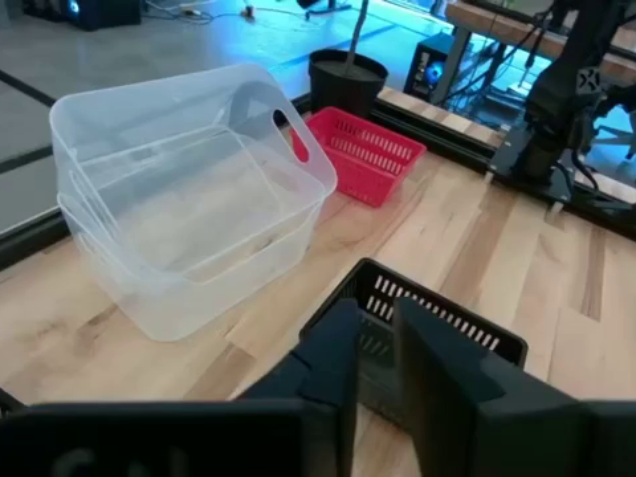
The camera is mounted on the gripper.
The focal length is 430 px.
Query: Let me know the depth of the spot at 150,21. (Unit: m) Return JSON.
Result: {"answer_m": 3.460}
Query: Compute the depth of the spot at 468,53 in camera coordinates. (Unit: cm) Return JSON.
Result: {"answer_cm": 215.5}
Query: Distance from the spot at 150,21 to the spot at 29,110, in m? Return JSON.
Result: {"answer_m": 1.676}
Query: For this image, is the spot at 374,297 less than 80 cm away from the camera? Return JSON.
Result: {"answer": true}
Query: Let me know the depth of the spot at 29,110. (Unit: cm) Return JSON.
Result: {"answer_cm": 218.7}
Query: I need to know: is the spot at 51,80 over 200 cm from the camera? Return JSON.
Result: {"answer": true}
